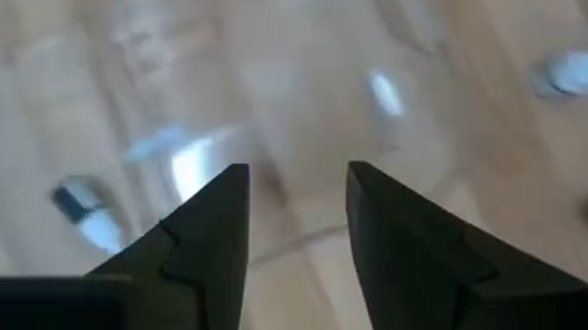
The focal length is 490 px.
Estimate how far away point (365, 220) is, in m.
0.090
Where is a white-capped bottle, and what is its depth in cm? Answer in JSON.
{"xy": [578, 73], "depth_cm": 22.0}
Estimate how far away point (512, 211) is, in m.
0.255
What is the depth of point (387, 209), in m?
0.081
